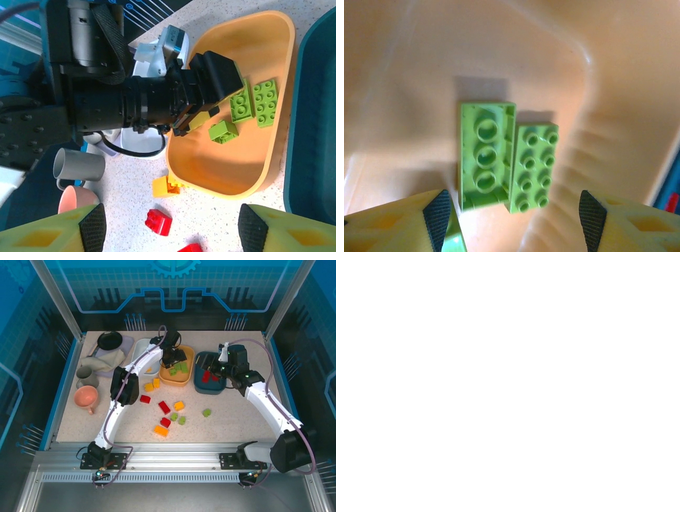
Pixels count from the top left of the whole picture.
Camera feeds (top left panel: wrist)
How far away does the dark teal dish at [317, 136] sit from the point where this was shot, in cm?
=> 25.4 centimetres
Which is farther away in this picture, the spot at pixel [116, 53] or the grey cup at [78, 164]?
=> The grey cup at [78, 164]
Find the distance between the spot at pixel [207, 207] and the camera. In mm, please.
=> 355 millimetres
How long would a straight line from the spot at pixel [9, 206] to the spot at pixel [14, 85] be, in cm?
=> 64.1 centimetres
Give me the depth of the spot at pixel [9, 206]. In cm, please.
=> 65.6 centimetres
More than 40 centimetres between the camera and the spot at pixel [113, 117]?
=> No
